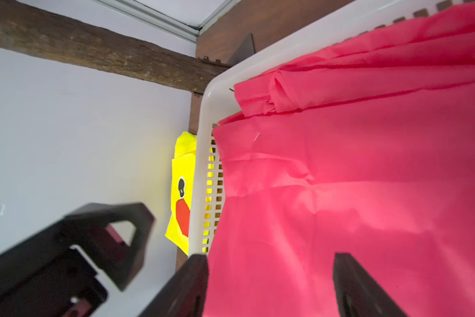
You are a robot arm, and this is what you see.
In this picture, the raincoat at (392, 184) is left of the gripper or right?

Right.

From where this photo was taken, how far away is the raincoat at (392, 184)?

Approximately 13.7 centimetres.

